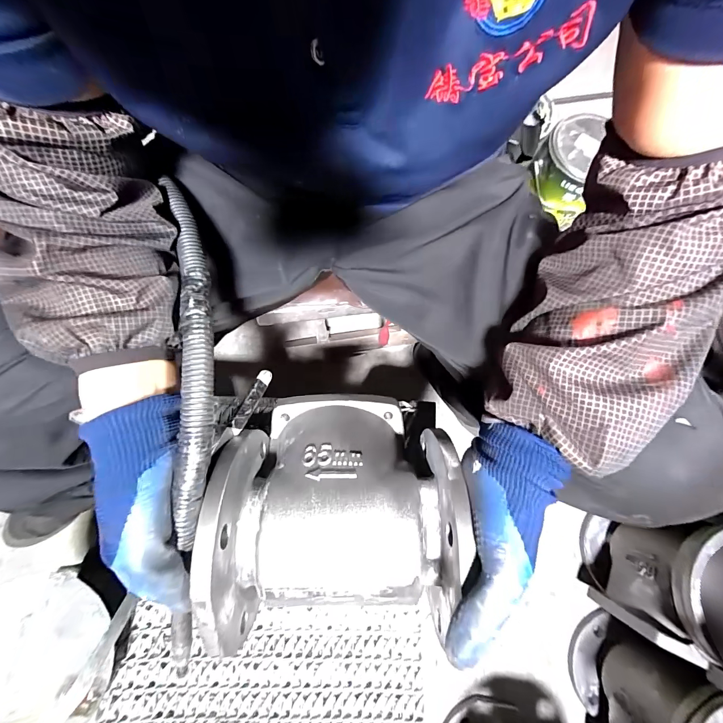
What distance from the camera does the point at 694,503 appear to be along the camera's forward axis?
0.224 metres

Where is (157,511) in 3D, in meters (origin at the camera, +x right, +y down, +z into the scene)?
(-0.132, 0.097, 0.215)

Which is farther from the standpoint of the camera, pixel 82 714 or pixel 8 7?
pixel 82 714

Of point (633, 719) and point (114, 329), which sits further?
point (633, 719)

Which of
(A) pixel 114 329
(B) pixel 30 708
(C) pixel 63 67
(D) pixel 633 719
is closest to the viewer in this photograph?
(C) pixel 63 67

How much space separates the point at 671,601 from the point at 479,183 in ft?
1.989

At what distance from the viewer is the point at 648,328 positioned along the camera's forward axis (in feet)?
0.641

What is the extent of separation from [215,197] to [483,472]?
1.102 feet

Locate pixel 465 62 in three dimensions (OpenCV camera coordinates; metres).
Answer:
(0.047, -0.136, 0.151)

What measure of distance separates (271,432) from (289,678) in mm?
295

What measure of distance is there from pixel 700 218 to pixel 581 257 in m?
0.059

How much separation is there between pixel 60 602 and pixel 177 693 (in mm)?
167

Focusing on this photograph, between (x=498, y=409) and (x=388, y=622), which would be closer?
(x=498, y=409)

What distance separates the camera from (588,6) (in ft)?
0.446

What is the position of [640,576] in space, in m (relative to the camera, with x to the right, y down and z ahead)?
(0.423, 0.326, 0.505)

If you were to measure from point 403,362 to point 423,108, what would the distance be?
53.6 centimetres

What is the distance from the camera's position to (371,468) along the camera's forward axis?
0.297m

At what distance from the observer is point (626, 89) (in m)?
0.188

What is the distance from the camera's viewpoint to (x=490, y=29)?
14.0cm

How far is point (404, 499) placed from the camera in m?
0.271

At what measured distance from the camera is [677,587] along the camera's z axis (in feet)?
1.440

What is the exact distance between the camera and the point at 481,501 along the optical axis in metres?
0.224

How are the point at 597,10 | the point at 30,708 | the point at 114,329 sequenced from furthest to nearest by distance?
the point at 30,708 > the point at 114,329 > the point at 597,10
